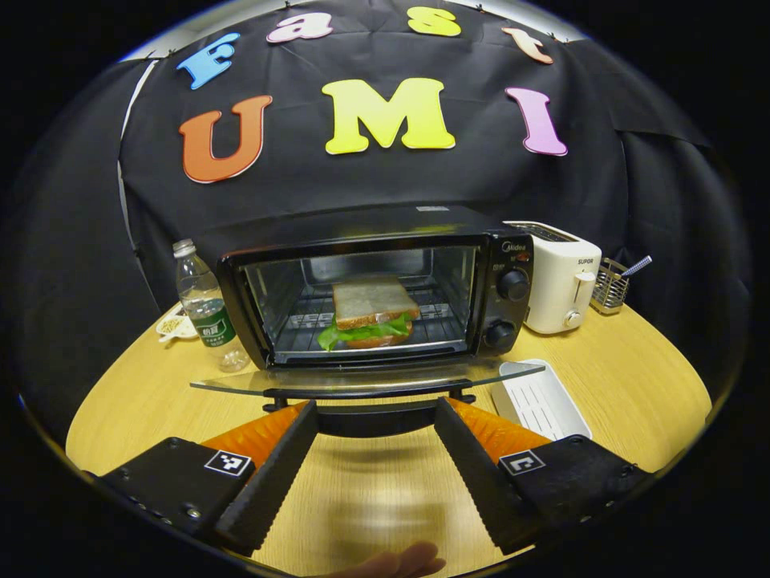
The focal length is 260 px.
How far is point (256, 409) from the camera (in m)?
0.256
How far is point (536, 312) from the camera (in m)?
0.325
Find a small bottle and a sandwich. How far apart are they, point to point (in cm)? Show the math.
Small bottle: at (200, 291), depth ~ 26.5 cm
Sandwich: at (374, 306), depth ~ 29.1 cm
Gap in the image plane ~ 21.9 cm
Depth gap = 29.1 - 26.5 = 2.6 cm
Straight-line distance = sqrt(gap in the image plane**2 + depth gap**2) = sqrt(21.9**2 + 2.6**2) = 22.1 cm
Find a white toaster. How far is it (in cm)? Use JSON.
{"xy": [566, 255], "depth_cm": 26.6}
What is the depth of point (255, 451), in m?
0.078
